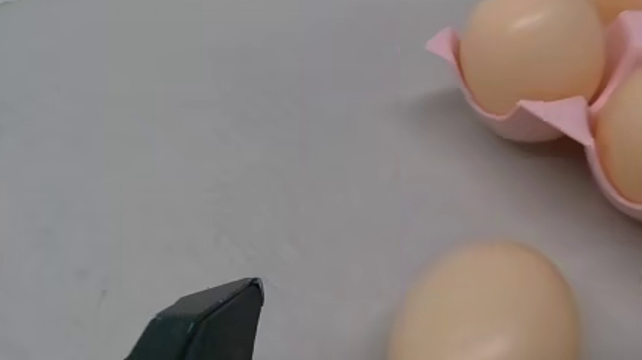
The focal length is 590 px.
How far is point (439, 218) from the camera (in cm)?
15.7
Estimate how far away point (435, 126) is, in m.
0.177
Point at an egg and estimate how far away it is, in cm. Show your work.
Location: (484, 338)
Edge pixels: (388, 355), (578, 355)
Size in the image = 578 − 388 = 190 px
Real size ≈ 3.5 cm
Distance = focal length × real size / size in the image = 590 × 3.5 / 190 = 10.9 cm
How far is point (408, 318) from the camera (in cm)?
11.4
